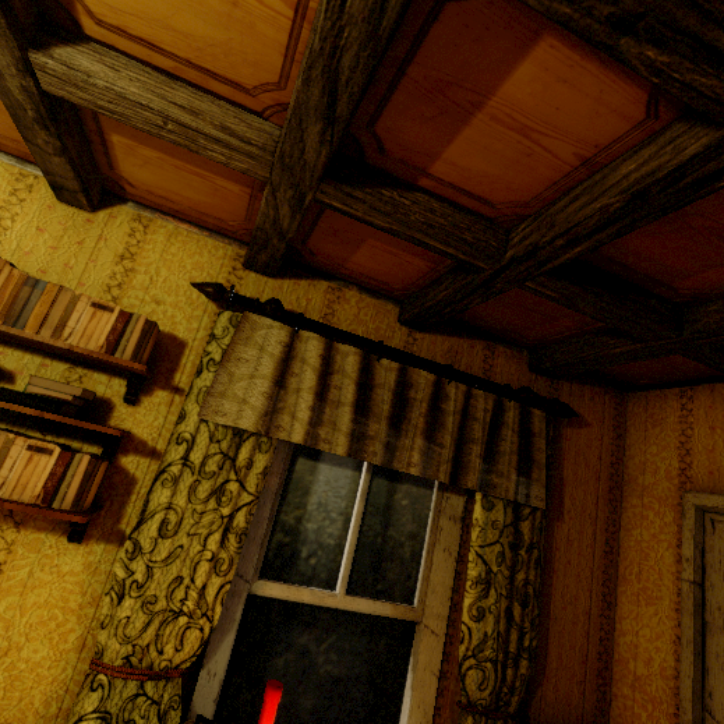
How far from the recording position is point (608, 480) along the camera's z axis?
271 cm

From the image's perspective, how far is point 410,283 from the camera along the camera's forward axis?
2.18 meters

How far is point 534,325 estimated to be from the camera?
232cm

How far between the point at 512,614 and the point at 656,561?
894 millimetres

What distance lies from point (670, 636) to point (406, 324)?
199 cm

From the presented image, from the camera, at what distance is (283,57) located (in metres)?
1.10

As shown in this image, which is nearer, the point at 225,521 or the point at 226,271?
the point at 225,521

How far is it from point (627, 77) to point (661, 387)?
2.22 meters

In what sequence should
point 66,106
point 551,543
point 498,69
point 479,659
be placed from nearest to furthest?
point 498,69, point 66,106, point 479,659, point 551,543

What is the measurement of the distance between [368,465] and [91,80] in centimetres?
183

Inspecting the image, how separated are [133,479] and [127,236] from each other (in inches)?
41.9

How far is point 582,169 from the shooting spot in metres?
1.24

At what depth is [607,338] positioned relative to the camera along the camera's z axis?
2161 millimetres

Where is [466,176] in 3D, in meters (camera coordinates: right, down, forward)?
(0.32, -0.58, 1.37)

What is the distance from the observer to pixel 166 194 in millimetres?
1883

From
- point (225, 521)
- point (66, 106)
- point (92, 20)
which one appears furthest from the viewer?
point (225, 521)

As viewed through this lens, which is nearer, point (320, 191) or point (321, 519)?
point (320, 191)

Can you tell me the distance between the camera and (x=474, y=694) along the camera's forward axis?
6.73 ft

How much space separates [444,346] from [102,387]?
167cm

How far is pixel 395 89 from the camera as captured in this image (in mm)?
1123

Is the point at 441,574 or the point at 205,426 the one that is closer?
the point at 205,426

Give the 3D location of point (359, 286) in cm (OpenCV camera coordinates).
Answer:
(-2, -40, 234)

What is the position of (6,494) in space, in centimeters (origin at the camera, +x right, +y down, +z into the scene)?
(-119, 44, 149)
